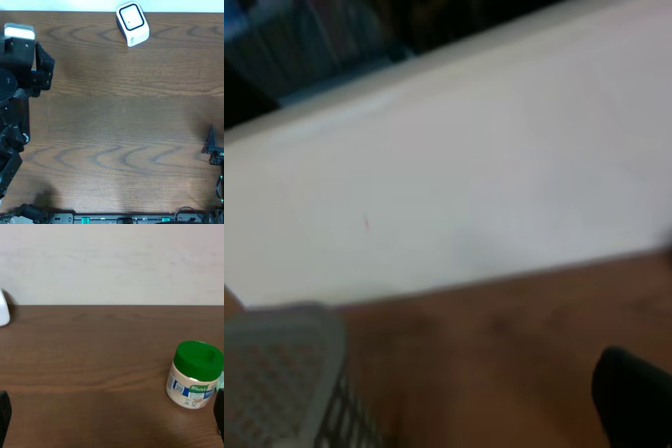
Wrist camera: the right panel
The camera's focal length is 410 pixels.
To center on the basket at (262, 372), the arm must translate left.
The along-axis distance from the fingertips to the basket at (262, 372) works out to 25.8 centimeters.
